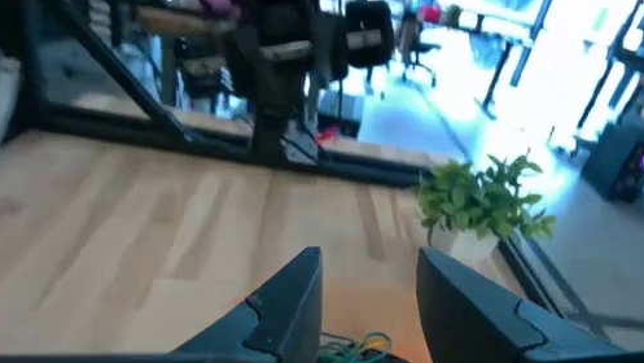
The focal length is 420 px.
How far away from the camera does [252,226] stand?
555mm

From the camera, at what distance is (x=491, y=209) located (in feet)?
1.604

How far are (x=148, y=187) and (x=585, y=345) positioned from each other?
59.8 centimetres

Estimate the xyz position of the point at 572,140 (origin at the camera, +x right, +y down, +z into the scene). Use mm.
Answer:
(2319, -379, 3831)

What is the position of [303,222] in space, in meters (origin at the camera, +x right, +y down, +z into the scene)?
(-0.025, 0.057, 0.586)

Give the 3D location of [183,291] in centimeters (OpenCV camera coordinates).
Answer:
(-14.2, 11.2, 43.4)

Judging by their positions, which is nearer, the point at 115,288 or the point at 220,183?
the point at 115,288

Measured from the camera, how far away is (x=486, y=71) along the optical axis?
4416 millimetres

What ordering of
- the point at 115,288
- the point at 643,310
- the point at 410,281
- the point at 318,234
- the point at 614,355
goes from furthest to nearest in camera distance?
1. the point at 643,310
2. the point at 318,234
3. the point at 410,281
4. the point at 115,288
5. the point at 614,355

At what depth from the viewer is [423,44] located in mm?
4354

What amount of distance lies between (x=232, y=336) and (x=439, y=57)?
4702 millimetres

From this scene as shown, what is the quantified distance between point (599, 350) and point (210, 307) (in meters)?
0.407

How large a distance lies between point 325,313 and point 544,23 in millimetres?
4684

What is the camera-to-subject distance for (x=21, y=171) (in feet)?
1.844

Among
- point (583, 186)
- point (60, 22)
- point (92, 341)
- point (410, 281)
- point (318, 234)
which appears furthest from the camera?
point (583, 186)

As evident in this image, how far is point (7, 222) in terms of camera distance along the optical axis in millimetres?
473

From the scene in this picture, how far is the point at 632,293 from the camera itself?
83.80 inches

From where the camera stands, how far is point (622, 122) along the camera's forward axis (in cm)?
308.8

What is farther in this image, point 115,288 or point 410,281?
point 410,281

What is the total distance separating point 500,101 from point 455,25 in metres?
0.977

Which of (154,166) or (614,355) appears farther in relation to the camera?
(154,166)

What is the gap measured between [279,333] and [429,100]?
182.06 inches

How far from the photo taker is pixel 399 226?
2.042 feet
